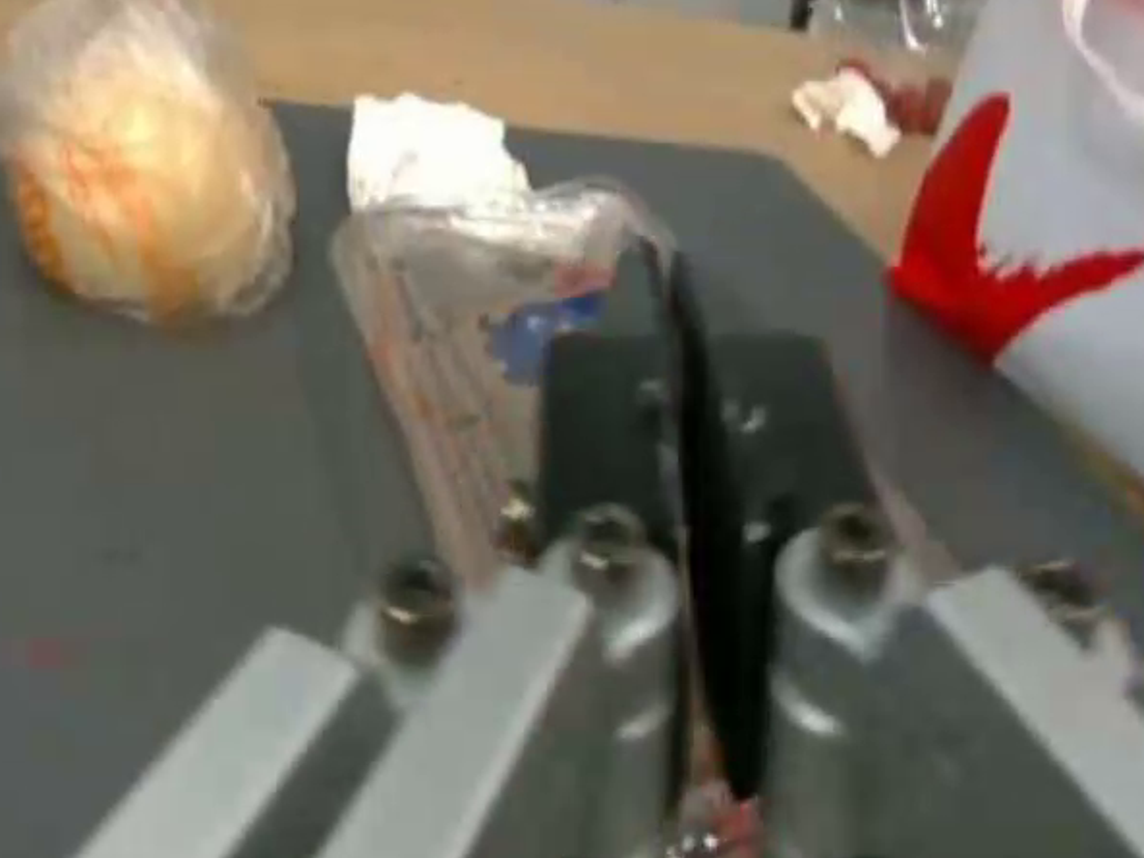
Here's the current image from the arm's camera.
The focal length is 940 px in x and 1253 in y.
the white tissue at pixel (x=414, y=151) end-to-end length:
0.06 m.
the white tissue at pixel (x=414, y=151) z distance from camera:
0.37 m.
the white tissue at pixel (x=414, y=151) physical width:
0.04 m.
